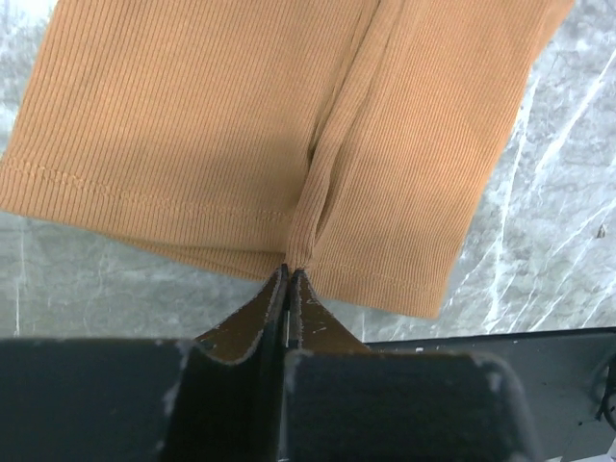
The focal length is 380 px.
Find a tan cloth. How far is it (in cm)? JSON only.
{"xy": [234, 137], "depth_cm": 14.3}
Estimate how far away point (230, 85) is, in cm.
13.8
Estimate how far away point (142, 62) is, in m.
0.13
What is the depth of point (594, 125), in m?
0.21
